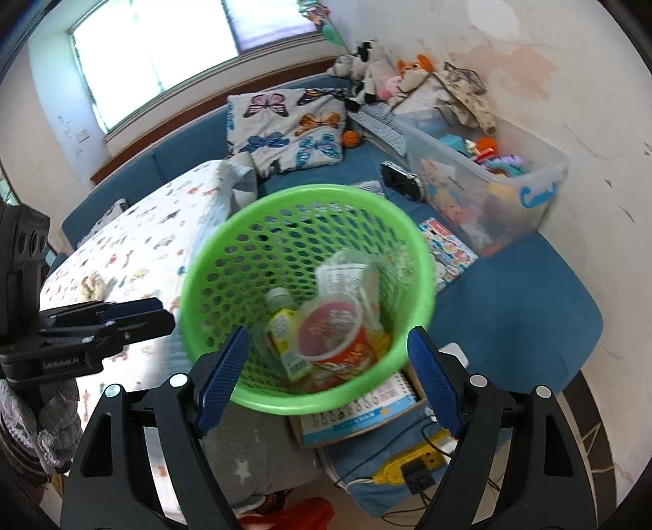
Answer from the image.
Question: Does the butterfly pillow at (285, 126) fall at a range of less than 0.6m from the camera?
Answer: No

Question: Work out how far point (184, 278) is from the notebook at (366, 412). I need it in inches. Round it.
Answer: 13in

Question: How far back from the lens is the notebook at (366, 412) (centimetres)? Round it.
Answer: 34cm

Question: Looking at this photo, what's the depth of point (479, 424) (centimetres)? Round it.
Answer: 5cm

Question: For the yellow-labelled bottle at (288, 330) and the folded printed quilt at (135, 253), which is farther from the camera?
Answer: The folded printed quilt

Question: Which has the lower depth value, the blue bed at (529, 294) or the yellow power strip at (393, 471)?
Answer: The yellow power strip

